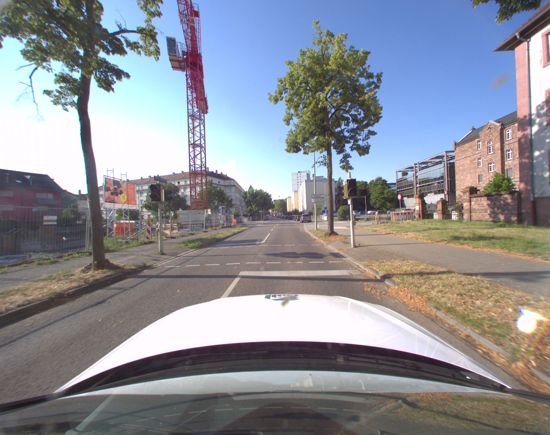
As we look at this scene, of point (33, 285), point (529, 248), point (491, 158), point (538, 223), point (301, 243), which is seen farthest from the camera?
point (491, 158)

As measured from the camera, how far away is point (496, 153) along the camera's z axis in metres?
43.2

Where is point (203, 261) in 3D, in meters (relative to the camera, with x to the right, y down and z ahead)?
(-2.77, 1.65, 7.58)

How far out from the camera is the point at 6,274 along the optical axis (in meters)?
5.86

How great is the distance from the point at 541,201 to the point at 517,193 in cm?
121

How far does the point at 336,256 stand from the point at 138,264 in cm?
719

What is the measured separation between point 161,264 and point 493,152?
63.7 meters

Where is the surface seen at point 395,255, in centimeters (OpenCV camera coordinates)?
(381, 125, 671)

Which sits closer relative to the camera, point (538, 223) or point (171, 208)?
point (538, 223)

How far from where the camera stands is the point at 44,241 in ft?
124

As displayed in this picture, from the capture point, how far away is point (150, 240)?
13.2 m

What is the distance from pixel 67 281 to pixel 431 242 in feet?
39.2

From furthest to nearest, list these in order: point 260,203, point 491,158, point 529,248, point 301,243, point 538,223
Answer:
point 260,203 → point 491,158 → point 538,223 → point 301,243 → point 529,248

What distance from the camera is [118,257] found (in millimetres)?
7975

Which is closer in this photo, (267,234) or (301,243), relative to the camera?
(301,243)

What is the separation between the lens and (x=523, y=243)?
637cm

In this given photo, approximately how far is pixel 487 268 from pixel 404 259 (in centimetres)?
176

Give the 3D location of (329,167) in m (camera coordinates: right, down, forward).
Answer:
(3.14, -2.95, 12.71)

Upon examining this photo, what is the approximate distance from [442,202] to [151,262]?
23441mm

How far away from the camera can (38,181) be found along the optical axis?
46.2 metres

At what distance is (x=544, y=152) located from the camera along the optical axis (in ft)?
38.8

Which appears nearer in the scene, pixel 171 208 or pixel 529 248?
pixel 529 248

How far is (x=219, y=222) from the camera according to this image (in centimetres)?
3495
